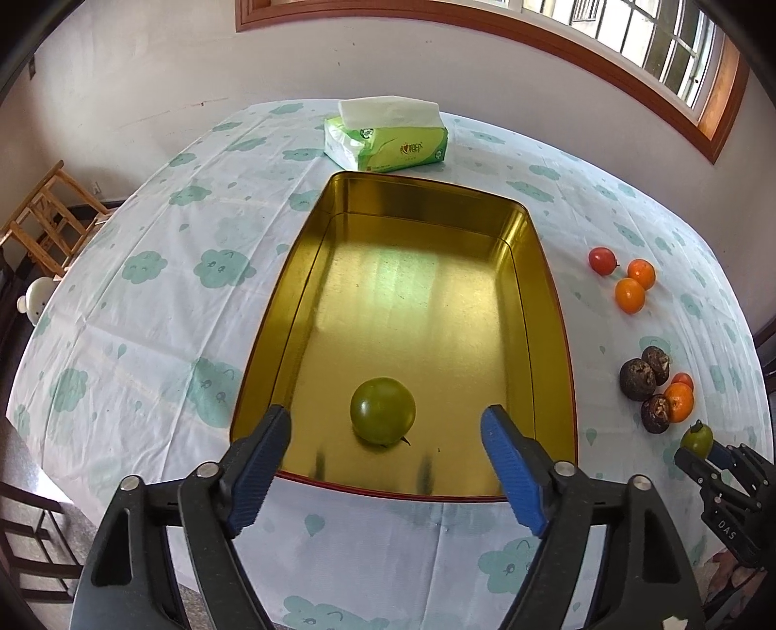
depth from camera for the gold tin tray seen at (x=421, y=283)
Somewhere near 23.5 centimeters.
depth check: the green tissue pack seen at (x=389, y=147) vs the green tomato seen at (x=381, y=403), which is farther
The green tissue pack is the farther one.
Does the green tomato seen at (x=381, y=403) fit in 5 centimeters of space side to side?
yes
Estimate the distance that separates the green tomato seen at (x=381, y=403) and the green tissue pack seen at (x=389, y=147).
~28.0 centimeters
